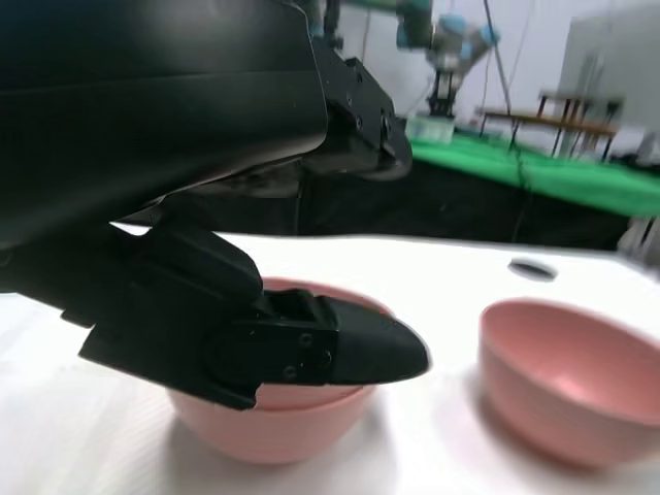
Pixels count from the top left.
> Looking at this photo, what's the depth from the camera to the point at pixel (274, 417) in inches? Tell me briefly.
Estimated at 6.5 in.
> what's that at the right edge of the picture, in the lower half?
it's a pink bowl.
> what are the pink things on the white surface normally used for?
holding food
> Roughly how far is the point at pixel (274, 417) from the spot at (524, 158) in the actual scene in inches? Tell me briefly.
I'd say 39.0 in.
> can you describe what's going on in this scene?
a black robot gripper is reaching over a pink bowl on a white tabletop, with another pink bowl off to the right. behind them there's a bright green surface with a black side, and some blurry equipment and a small wooden stand further back.
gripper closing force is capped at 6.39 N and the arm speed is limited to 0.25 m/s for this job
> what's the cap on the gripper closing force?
the gripper closing force is capped at 6.39 N.
